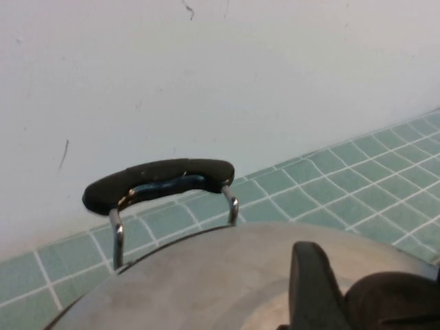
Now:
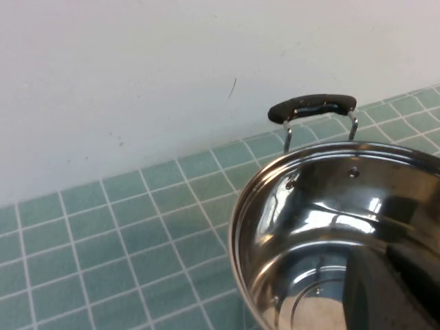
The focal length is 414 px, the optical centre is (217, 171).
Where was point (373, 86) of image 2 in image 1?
[261, 149]
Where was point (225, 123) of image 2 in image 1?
[55, 209]
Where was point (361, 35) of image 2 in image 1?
[241, 85]
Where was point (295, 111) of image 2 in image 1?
[132, 190]
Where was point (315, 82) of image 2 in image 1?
[188, 146]
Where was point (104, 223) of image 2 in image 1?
out of view
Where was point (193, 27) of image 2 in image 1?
out of view
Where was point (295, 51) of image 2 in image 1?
[153, 103]
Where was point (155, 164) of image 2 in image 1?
out of view
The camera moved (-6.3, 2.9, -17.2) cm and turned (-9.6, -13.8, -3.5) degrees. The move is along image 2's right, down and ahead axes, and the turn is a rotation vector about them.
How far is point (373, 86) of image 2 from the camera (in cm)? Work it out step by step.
In image 1: (261, 149)
Lens distortion: small
Corrected for the turn = (261, 149) rotated by (9.6, 13.8, 3.5) degrees = (373, 81)
Shift in y = 81 - 86 = -5 px, too small to triangulate
Depth ≈ 65.8 cm
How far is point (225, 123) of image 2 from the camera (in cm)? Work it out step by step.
In image 1: (55, 209)
Lens distortion: small
Corrected for the turn = (55, 209) rotated by (9.6, 13.8, 3.5) degrees = (162, 133)
Shift in x = 162 - 225 = -63 px
Pixels from centre = 162 - 217 = -55 px
Depth = (focal length * move right - pixels from centre * move ahead) / shift = (414 * (-6.3) - (-55) * (-17.2)) / (-63) = (-2608.2 - 946) / (-63) = -3554.2 / (-63) = 56.4 cm
